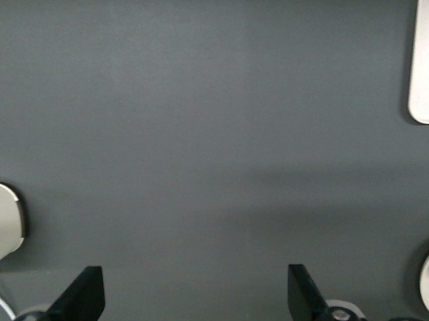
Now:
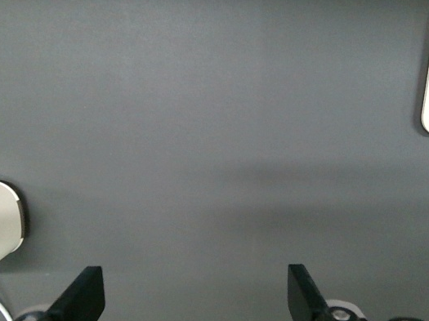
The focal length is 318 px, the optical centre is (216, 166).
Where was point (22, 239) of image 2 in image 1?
[23, 239]
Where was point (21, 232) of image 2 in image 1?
[21, 232]
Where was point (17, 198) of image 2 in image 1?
[16, 199]
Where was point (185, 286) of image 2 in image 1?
[183, 280]
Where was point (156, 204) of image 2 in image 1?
[150, 201]
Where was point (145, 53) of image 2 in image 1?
[134, 53]
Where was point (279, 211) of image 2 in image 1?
[271, 204]
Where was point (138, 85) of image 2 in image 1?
[128, 85]
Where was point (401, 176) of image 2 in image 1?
[391, 164]
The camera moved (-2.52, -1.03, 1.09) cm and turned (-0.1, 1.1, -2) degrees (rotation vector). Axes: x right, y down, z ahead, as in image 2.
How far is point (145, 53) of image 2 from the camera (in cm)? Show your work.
Same point in image 1: (134, 53)
Lens distortion: small
With the camera's turn undone = (134, 53) rotated by (0.1, -1.1, 2) degrees = (131, 49)
Shift in x = 131 - 145 = -14 px
Pixels from centre = 131 - 216 = -85 px
Depth = (focal length × move right - pixels from centre × move ahead) / shift = (318 × (-2.52) - (-85) × 1.09) / (-14) = (-801.36 - (-92.65)) / (-14) = -708.71 / (-14) = 50.6 cm
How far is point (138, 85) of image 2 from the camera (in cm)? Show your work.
Same point in image 1: (128, 85)
Lens distortion: small
With the camera's turn undone = (128, 85) rotated by (0.1, -1.1, 2) degrees = (124, 81)
Shift in x = 124 - 138 = -14 px
Pixels from centre = 124 - 216 = -92 px
Depth = (focal length × move right - pixels from centre × move ahead) / shift = (318 × (-2.52) - (-92) × 1.09) / (-14) = (-801.36 - (-100.28)) / (-14) = -701.08 / (-14) = 50.1 cm
